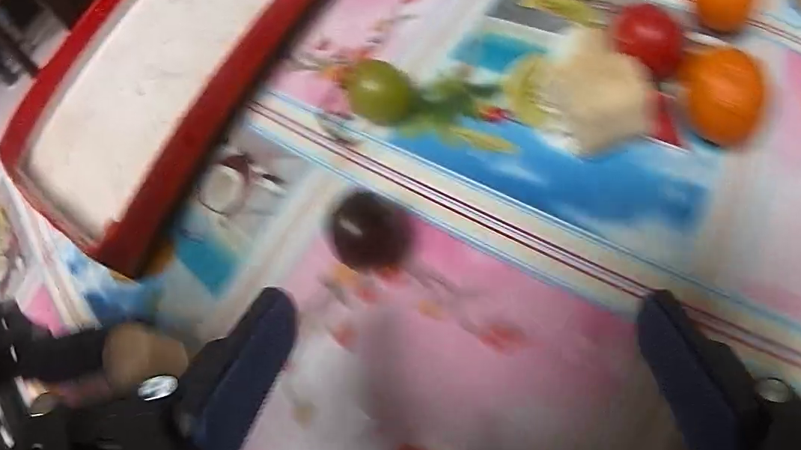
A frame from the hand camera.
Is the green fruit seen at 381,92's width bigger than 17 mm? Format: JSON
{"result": true}
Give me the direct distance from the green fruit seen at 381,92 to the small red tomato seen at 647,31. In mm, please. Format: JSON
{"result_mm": 103}
